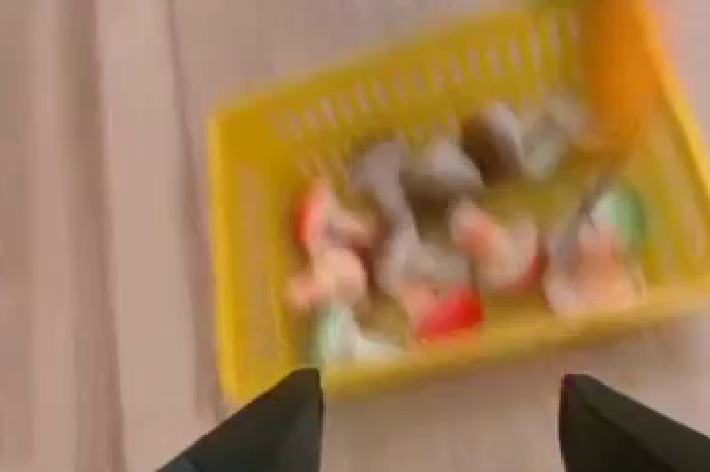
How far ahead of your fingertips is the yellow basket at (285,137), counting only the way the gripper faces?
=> approximately 0.160m
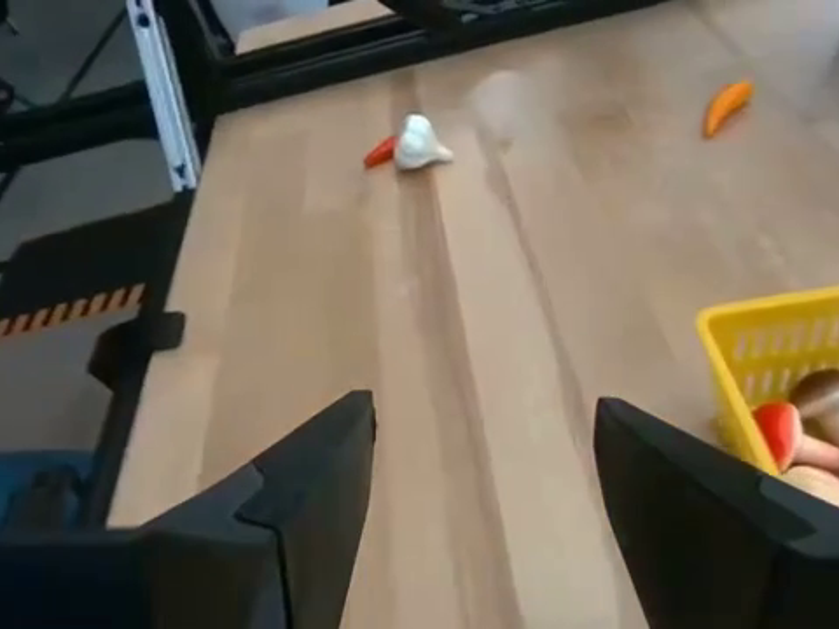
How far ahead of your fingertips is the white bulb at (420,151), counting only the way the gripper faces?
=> approximately 0.308m
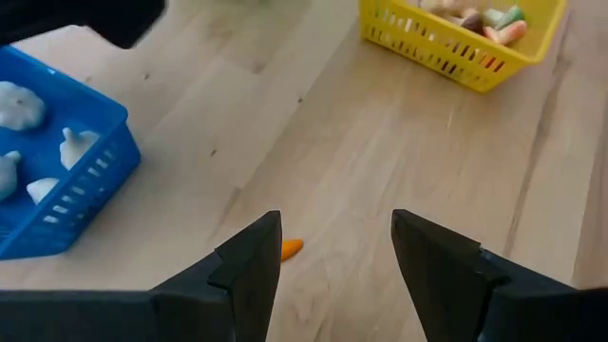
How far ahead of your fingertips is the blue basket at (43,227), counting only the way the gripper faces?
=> approximately 0.058m
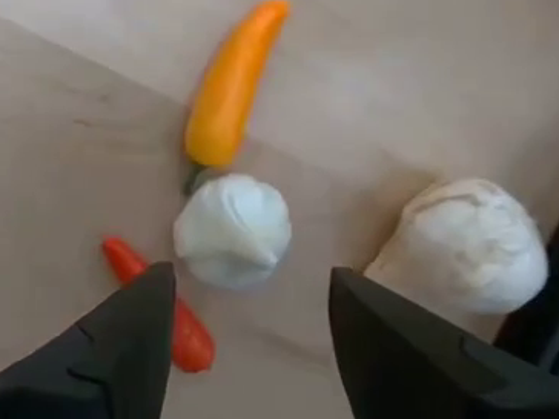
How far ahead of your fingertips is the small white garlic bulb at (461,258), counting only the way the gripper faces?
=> approximately 0.037m
